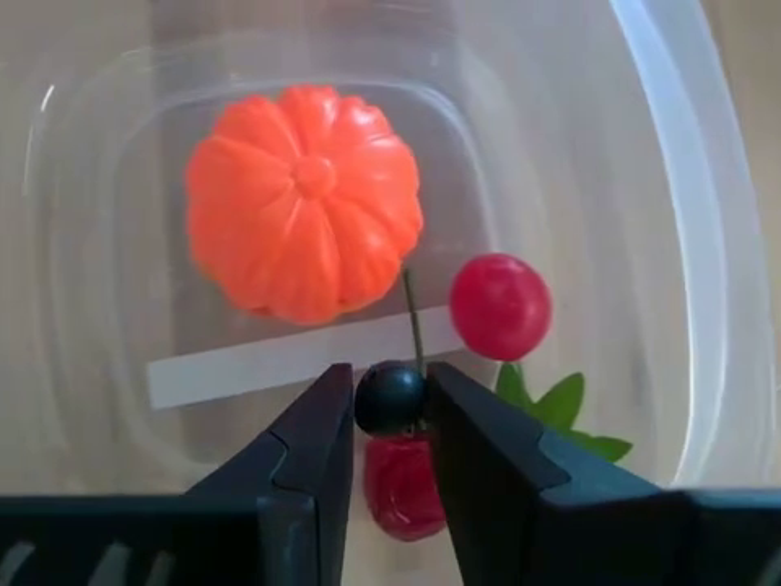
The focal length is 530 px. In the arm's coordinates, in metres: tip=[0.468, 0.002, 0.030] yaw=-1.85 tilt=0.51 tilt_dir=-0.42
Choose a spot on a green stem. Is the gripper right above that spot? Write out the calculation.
Green stem: pixel (409, 290)
Where the gripper would land: (396, 386)
Gap right in the picture ~ 0.009 m
Gap up in the picture ~ 0.026 m
Picture right, in the arm's axes = (cos(yaw), sin(yaw)) = (cos(-1.85), sin(-1.85)) = (-0.276, -0.961)
Picture up, in the arm's axes = (-sin(yaw), cos(yaw)) = (0.961, -0.276)
Move = gap right * picture right + gap up * picture up = 0.009 * (-0.276, -0.961) + 0.026 * (0.961, -0.276) = (0.023, -0.016) m
Goal = tip + move = (0.468, 0.002) + (0.023, -0.016) = (0.491, -0.014) m
Length of the move = sqrt(0.023**2 + (-0.016)**2) = 0.028 m
Lined up (within 0.02 m)? 0.028 >= 0.02, so no
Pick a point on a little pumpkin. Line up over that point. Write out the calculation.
Little pumpkin: pixel (305, 212)
Where the gripper would land: (396, 386)
Gap right in the picture ~ -0.019 m
Gap up in the picture ~ 0.034 m
Picture right, in the arm's axes = (cos(yaw), sin(yaw)) = (cos(-1.85), sin(-1.85)) = (-0.276, -0.961)
Picture up, in the arm's axes = (-sin(yaw), cos(yaw)) = (0.961, -0.276)
Move = gap right * picture right + gap up * picture up = -0.019 * (-0.276, -0.961) + 0.034 * (0.961, -0.276) = (0.038, 0.009) m
Goal = tip + move = (0.468, 0.002) + (0.038, 0.009) = (0.506, 0.011) m
Length of the move = sqrt(0.038**2 + 0.009**2) = 0.039 m
Lined up before moving (within 0.02 m)? 0.039 >= 0.02, so no
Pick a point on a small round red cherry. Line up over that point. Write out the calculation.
Small round red cherry: pixel (500, 290)
Where the gripper would land: (396, 386)
Gap right in the picture ~ 0.030 m
Gap up in the picture ~ 0.023 m
Picture right, in the arm's axes = (cos(yaw), sin(yaw)) = (cos(-1.85), sin(-1.85)) = (-0.276, -0.961)
Picture up, in the arm's axes = (-sin(yaw), cos(yaw)) = (0.961, -0.276)
Move = gap right * picture right + gap up * picture up = 0.030 * (-0.276, -0.961) + 0.023 * (0.961, -0.276) = (0.014, -0.035) m
Goal = tip + move = (0.468, 0.002) + (0.014, -0.035) = (0.482, -0.033) m
Length of the move = sqrt(0.014**2 + (-0.035)**2) = 0.038 m
Lined up before moving (within 0.02 m)? 0.038 >= 0.02, so no
